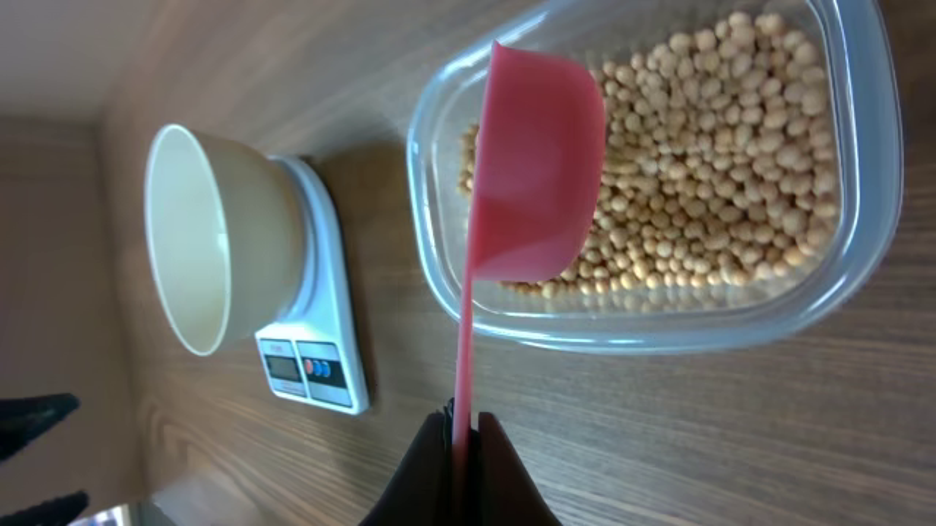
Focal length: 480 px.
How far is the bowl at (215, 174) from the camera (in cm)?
31.9
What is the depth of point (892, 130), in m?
0.107
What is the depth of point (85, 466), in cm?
91.9
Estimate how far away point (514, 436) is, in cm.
28.4
